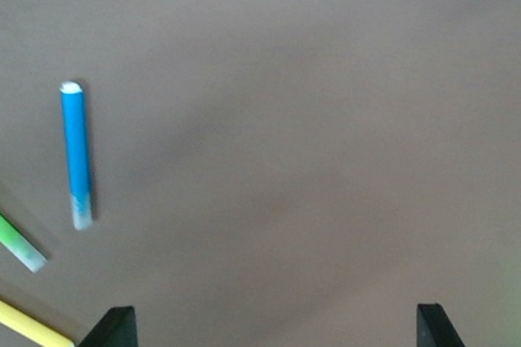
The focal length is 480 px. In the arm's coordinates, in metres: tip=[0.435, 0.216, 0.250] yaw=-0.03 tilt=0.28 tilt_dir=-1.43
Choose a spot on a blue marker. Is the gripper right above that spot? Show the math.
Blue marker: at (74, 112)
Where the gripper would land: (276, 94)
Gap right in the image ≈ -0.160 m
Gap up in the image ≈ -0.006 m
Image right, in the arm's axes = (cos(yaw), sin(yaw)) = (cos(-0.03), sin(-0.03)) = (1.000, -0.030)
Image up, in the arm's axes = (-sin(yaw), cos(yaw)) = (0.030, 1.000)
Move = gap right × image right + gap up × image up = -0.160 × (1.000, -0.030) + (-0.006) × (0.030, 1.000) = (-0.160, -0.001) m
Target = tip + move = (0.435, 0.216) + (-0.160, -0.001) = (0.275, 0.215) m
Distance to move = √((-0.160)² + (-0.001)²) = 0.160 m
Lined up (within 0.02 m)? 0.160 ≥ 0.02, so no
